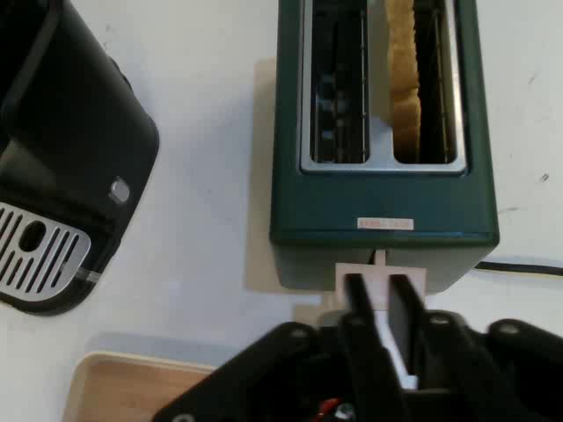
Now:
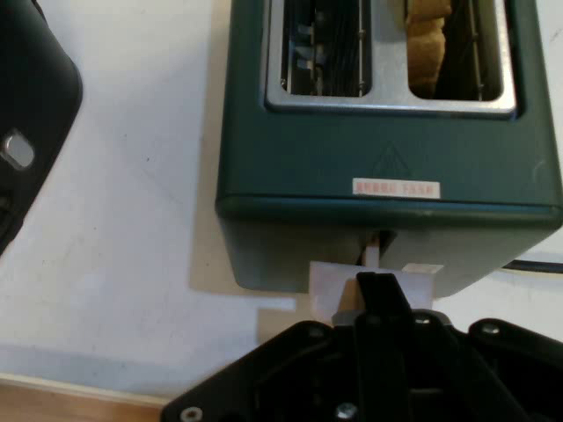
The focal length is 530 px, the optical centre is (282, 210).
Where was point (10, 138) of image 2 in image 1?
[115, 183]
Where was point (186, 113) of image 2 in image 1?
[238, 154]
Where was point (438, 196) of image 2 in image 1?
[412, 228]
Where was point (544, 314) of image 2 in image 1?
[519, 305]
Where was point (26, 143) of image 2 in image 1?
[125, 185]
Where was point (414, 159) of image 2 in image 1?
[397, 204]
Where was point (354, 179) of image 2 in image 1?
[358, 218]
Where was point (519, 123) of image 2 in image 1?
[468, 178]
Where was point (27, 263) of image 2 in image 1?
[125, 272]
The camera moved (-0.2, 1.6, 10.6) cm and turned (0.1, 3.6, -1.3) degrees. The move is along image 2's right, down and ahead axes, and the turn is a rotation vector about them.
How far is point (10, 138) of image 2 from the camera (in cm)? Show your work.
Same point in image 1: (115, 183)
Lens distortion: small
Corrected for the turn = (115, 183) rotated by (-0.1, -3.6, 1.3) degrees = (78, 179)
Shift in x = 78 − 10 = 68 px
Pixels from centre = 78 − 282 = -204 px
Depth = (focal length × move right − pixels from centre × move ahead) ÷ shift = (530 × (-0.2) − (-204) × 10.6) ÷ 68 = (-106 − (-2162.4)) ÷ 68 = 2056.4 ÷ 68 = 30.2 cm
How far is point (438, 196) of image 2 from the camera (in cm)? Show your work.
Same point in image 1: (412, 228)
Lens distortion: small
Corrected for the turn = (412, 228) rotated by (-0.1, -3.6, 1.3) degrees = (377, 231)
Shift in x = 377 − 438 = -61 px
Pixels from centre = 377 − 282 = 95 px
Depth = (focal length × move right − pixels from centre × move ahead) ÷ shift = (530 × (-0.2) − 95 × 10.6) ÷ (-61) = (-106 − 1007) ÷ (-61) = -1113 ÷ (-61) = 18.2 cm
